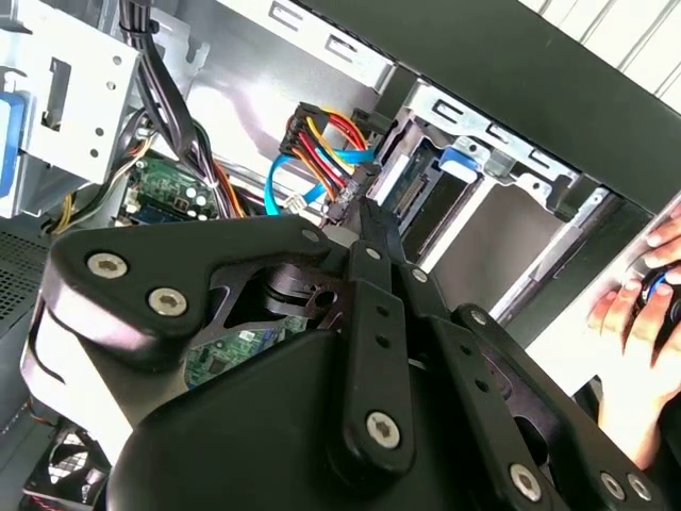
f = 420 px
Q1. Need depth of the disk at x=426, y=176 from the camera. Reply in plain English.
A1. The estimated depth of the disk at x=426, y=176 from the camera is 0.193 m.

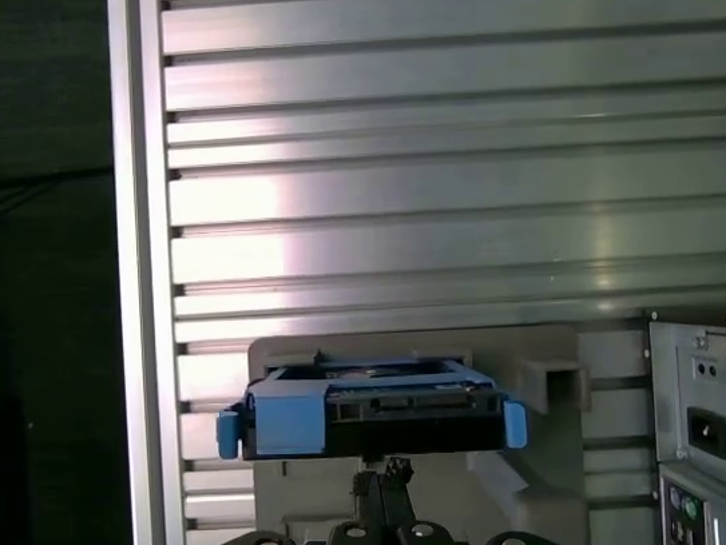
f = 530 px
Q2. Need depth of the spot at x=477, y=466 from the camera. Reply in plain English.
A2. The estimated depth of the spot at x=477, y=466 from the camera is 0.328 m.

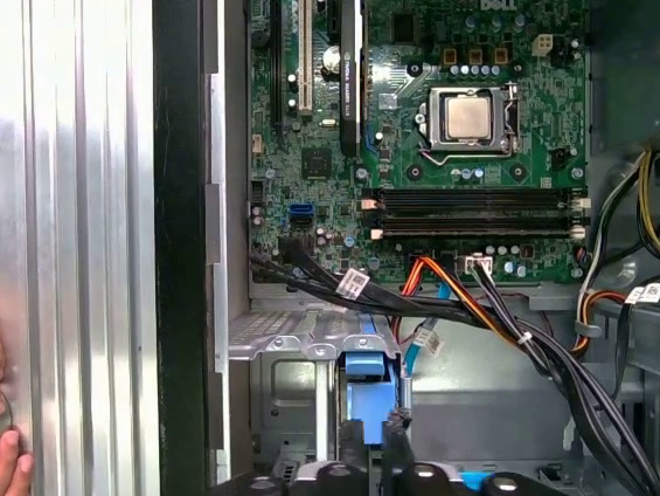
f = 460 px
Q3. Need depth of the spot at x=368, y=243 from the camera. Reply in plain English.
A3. The estimated depth of the spot at x=368, y=243 from the camera is 0.335 m.

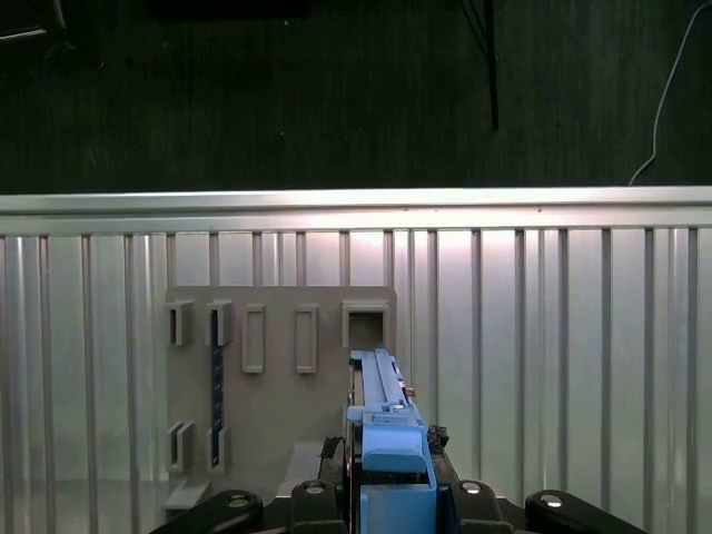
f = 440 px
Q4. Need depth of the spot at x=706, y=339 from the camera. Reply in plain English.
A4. The estimated depth of the spot at x=706, y=339 from the camera is 0.400 m.

